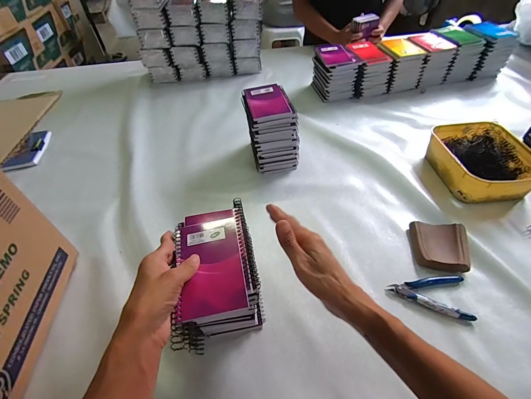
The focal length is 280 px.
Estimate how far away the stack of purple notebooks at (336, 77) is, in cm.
86.9
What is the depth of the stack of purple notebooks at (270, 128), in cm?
64.5
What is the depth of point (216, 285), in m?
0.350
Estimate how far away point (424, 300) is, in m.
0.429
